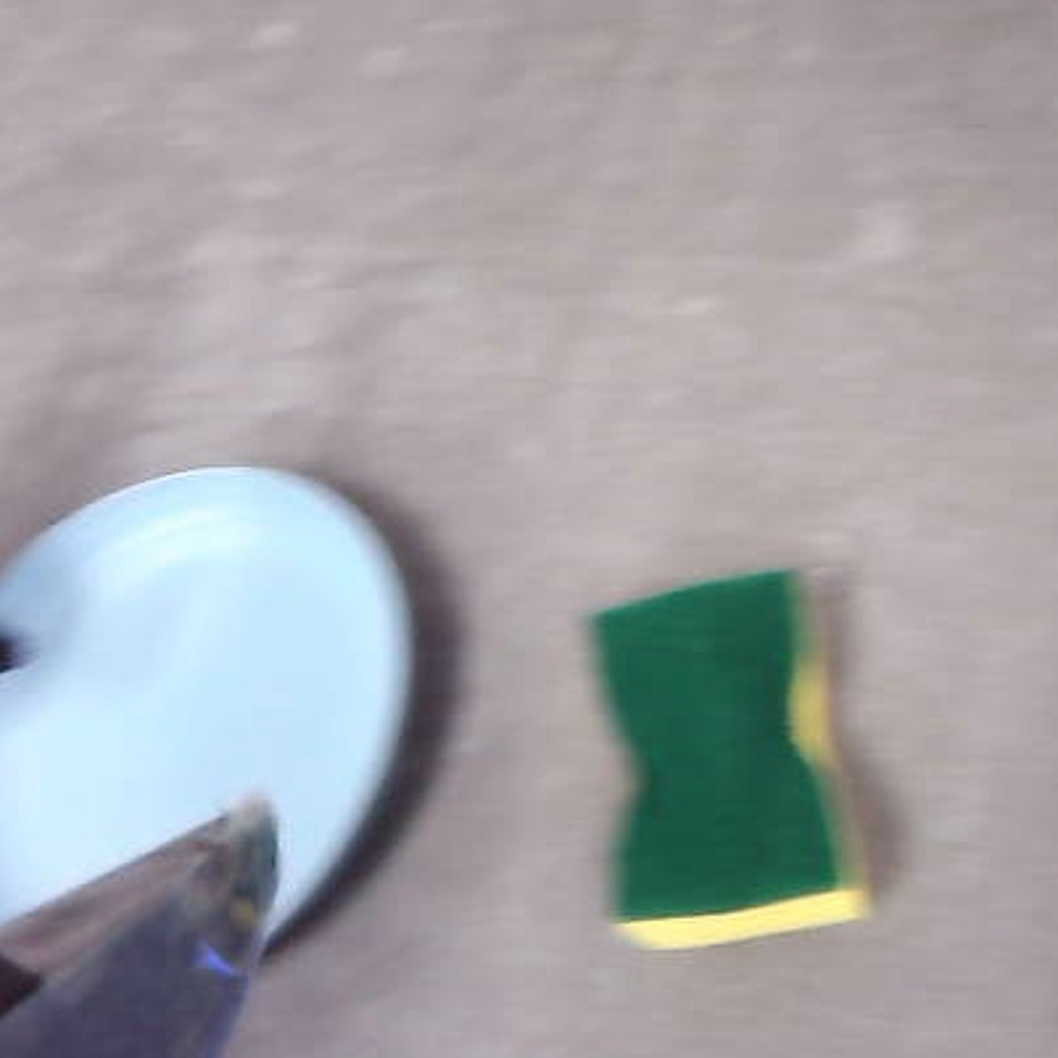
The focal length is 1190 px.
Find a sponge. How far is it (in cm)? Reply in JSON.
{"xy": [740, 848], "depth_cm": 32.8}
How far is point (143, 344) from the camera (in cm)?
54.7
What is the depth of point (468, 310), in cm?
49.6
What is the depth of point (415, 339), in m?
0.50
